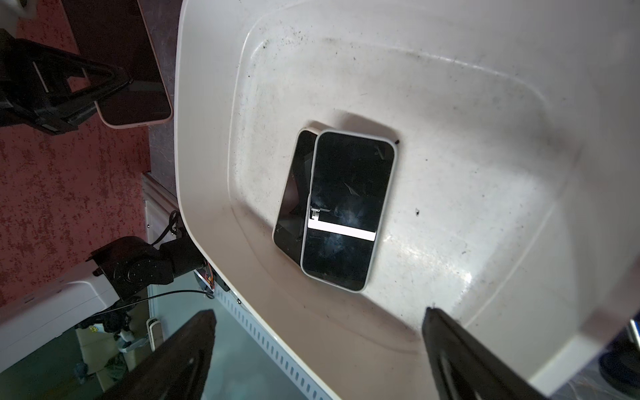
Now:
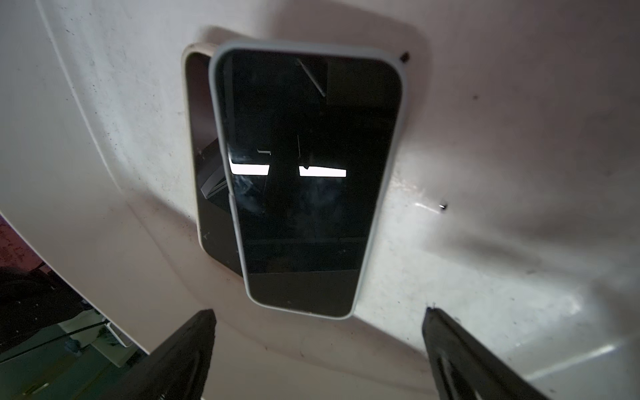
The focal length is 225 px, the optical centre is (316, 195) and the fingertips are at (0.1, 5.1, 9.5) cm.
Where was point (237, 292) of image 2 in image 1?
[289, 271]
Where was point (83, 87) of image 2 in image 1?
[234, 139]
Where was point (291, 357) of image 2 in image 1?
[320, 317]
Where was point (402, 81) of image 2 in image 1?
[395, 152]
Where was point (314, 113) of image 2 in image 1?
[356, 161]
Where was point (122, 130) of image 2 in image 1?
[244, 163]
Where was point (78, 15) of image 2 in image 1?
[247, 108]
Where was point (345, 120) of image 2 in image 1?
[370, 164]
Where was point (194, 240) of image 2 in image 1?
[266, 235]
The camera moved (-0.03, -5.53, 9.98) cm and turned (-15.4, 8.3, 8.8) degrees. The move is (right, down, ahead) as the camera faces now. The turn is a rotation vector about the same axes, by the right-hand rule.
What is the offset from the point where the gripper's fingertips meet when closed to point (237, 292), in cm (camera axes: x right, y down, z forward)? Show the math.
In image 1: (289, 271)
Lens distortion: small
Without the rotation = (289, 271) rotated by (15.4, -8.3, -8.8) degrees = (265, 215)
Parallax in y = 215 - 292 = -77 px
Pixels from centre = 215 - 195 = 20 px
Depth = (focal length * move down - pixels from centre * move ahead) / parallax = (225 * (-5.53) - 20 * 9.98) / (-77) = (-1244.25 - 199.6) / (-77) = -1443.85 / (-77) = 18.8 cm
Right of the camera: about -6.6 cm
Down from the camera: about 7.5 cm
Offset = (right, down, depth) - fingertips = (-6.6, 7.5, 18.8) - (0.1, 5.1, 9.5) = (-6.7, 2.4, 9.3) cm
Between the fingers? no
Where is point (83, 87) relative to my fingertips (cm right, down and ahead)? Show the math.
In image 1: (234, 139)
Lens distortion: small
Without the rotation = (234, 139) rotated by (15.4, -8.3, -8.8) degrees = (168, 81)
Parallax in x = 168 - 83 = 85 px
Pixels from centre = 168 - 316 = -148 px
Depth = (focal length * move right - pixels from centre * move ahead) / parallax = (225 * (-0.03) - (-148) * 9.98) / 85 = (-6.75 - (-1477.04)) / 85 = 1470.29 / 85 = 17.3 cm
Right of the camera: about -18.0 cm
Down from the camera: about -7.8 cm
Offset = (right, down, depth) - fingertips = (-18.0, -7.8, 17.3) - (0.1, 5.1, 9.5) = (-18.1, -12.9, 7.8) cm
Between the fingers? no
